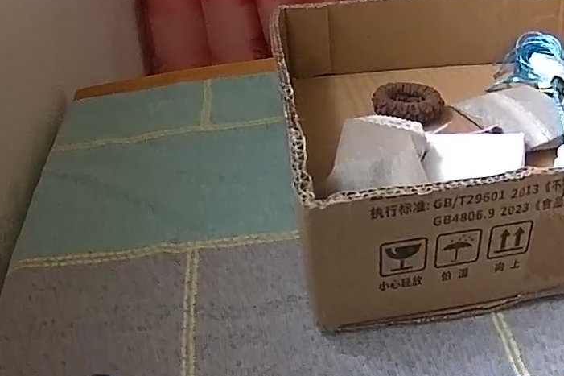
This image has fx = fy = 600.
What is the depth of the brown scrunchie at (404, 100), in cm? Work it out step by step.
Real span ≈ 4.7 cm
Edges: (373, 93), (444, 109)
Span in the image = √((444 − 373)² + (109 − 93)²) = 73 px
Depth = focal length × real span ÷ span in the image = 600 × 4.7 ÷ 73 = 38.6 cm
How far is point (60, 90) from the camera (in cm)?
46.6
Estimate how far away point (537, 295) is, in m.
0.273
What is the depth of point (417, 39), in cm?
43.4
